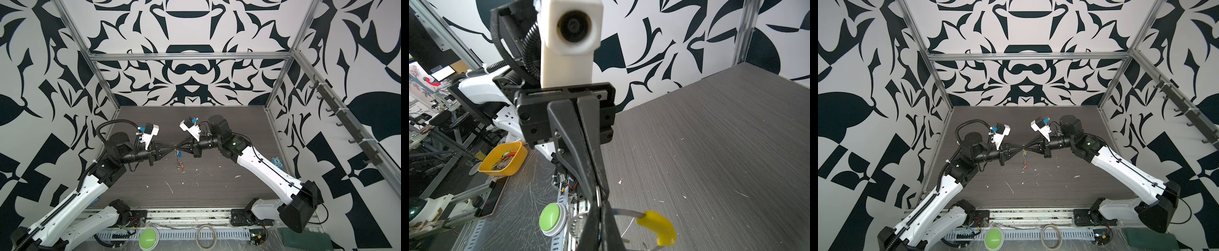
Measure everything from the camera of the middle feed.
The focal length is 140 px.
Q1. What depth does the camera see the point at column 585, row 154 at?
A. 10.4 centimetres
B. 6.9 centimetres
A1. A

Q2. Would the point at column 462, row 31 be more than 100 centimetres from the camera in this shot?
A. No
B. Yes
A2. A

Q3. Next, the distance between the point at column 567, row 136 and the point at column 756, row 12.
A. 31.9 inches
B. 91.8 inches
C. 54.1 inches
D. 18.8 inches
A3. A

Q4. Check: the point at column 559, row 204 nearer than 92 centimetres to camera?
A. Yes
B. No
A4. A

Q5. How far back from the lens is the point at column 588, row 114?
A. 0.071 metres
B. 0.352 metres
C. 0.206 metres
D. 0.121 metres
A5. D

